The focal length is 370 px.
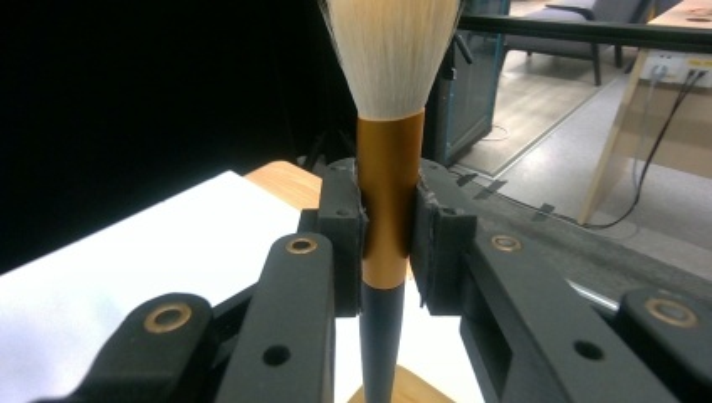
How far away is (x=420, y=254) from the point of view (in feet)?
0.305

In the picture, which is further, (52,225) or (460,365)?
(52,225)

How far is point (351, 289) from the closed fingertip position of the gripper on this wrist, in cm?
3.2

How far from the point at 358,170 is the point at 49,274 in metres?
0.546

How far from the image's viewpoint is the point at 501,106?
2461 millimetres

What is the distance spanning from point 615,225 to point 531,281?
167.2 cm

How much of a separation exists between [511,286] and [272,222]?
48.3 cm

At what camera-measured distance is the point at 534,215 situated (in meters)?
1.508

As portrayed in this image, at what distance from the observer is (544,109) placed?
2.350 meters

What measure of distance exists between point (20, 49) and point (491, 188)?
1.622m

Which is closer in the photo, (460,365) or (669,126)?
(460,365)

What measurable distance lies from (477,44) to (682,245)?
1091 millimetres

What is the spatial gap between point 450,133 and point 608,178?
0.647 metres

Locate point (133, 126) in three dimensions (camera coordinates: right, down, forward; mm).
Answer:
(-510, -171, 833)

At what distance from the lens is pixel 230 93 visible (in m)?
1.056

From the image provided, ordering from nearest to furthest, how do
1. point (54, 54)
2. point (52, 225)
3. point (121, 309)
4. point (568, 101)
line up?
1. point (121, 309)
2. point (54, 54)
3. point (52, 225)
4. point (568, 101)

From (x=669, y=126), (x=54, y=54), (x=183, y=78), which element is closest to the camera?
(x=54, y=54)

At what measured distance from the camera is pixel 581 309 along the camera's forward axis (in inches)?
2.28

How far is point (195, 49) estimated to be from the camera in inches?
36.36

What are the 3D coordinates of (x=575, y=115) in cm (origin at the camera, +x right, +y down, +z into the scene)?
(136.1, -53.4, 224.9)

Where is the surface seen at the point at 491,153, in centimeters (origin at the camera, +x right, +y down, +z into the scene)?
(72.6, -25.4, 195.4)

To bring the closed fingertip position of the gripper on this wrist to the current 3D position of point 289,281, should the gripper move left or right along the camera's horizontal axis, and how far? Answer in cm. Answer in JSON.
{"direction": "left", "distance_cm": 2.1}

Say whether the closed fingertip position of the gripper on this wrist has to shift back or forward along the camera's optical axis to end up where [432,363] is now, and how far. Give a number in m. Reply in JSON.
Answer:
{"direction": "forward", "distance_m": 0.220}

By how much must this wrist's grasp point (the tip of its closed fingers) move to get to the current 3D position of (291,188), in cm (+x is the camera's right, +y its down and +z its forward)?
(-11.8, -2.7, 50.9)

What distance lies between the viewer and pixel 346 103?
1471 millimetres

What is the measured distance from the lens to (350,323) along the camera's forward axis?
378 mm

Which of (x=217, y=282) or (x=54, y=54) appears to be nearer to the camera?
(x=217, y=282)
